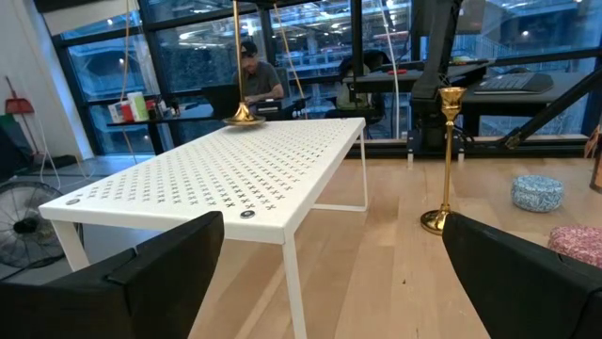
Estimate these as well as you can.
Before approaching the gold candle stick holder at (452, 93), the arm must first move 183 millimetres to the right and 17 millimetres up.
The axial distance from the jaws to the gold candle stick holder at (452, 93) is 311 millimetres.
